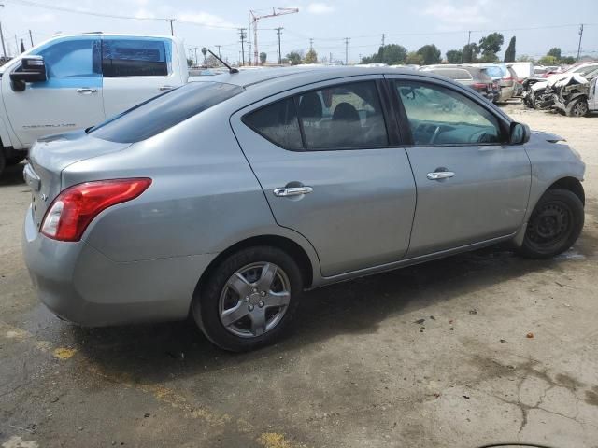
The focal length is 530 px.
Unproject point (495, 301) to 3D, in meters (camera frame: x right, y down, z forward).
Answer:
(1.43, 0.56, 3.83)

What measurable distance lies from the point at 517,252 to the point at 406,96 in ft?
6.19

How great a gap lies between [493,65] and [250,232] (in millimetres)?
23635

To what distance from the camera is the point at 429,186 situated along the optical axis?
11.5 feet

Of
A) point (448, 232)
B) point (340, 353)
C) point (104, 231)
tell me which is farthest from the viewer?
point (448, 232)

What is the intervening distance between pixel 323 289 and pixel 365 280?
1.26 ft

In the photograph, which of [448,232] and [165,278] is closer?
[165,278]

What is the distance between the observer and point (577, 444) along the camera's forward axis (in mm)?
2377

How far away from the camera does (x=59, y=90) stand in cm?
722

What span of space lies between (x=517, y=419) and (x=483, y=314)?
1.15 m

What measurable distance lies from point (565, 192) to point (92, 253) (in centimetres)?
376

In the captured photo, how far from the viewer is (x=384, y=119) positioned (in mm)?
3445

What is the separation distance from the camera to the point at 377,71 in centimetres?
351

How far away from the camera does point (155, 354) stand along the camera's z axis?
3.14 metres

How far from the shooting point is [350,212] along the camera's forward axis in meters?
3.21

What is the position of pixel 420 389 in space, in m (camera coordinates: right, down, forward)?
(0.64, 0.88, 2.79)

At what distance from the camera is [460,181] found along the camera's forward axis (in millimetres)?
3641

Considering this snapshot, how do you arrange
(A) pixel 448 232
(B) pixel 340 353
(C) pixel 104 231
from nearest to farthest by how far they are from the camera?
(C) pixel 104 231, (B) pixel 340 353, (A) pixel 448 232

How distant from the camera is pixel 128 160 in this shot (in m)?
2.66

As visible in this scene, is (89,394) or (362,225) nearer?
(89,394)

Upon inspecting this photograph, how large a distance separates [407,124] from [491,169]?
0.77 meters

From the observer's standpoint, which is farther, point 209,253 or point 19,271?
point 19,271

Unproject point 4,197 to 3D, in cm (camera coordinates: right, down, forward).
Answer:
(-382, -35, 684)
